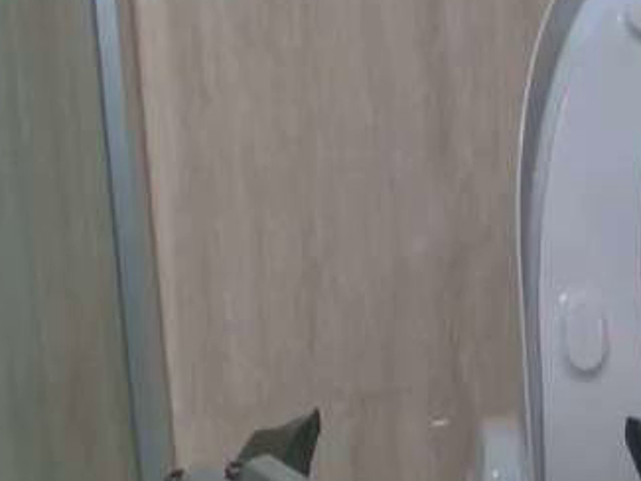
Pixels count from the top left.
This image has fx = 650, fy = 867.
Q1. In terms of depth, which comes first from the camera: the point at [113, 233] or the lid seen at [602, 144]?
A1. the lid seen at [602, 144]

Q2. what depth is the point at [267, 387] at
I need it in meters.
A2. 0.844 m

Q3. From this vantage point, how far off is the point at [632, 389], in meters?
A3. 0.423 m

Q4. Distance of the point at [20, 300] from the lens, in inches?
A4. 32.2 in

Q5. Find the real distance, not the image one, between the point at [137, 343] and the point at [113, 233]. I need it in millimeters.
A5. 103 mm

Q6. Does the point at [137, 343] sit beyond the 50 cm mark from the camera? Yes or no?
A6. yes

